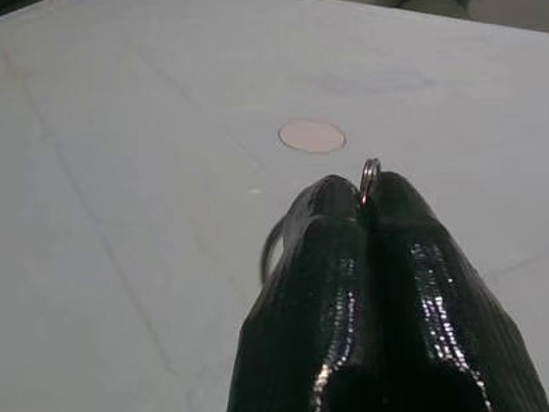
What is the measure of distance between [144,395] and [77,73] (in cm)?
33.9

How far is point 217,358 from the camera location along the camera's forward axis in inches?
9.44

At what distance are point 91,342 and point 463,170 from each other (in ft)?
0.876

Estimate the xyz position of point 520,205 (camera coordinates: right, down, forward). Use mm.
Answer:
(162, 0, 346)

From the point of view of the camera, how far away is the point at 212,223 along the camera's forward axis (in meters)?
0.315

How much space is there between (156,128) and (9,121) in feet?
0.347

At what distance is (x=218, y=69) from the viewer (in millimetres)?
504

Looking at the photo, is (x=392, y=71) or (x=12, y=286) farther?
(x=392, y=71)

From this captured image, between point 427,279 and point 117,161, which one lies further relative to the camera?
point 117,161

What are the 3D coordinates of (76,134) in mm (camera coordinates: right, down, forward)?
(-141, -51, 390)

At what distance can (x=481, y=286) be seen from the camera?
0.069 m

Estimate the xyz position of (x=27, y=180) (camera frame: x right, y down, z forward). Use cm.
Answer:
(-15.2, -1.7, 34.2)

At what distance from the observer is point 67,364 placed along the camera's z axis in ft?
0.769

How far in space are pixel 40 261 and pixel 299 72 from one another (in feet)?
1.019

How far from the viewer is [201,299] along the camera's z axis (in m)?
0.267

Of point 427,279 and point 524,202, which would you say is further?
point 524,202

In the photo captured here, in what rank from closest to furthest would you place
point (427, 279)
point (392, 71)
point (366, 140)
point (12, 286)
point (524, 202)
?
point (427, 279), point (12, 286), point (524, 202), point (366, 140), point (392, 71)

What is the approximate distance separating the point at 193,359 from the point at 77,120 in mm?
241

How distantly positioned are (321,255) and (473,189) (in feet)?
1.039

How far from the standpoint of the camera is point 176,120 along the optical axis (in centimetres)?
41.6

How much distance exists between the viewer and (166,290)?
27.1cm

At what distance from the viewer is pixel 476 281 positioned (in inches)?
2.71

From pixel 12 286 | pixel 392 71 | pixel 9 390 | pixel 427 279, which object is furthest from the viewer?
pixel 392 71
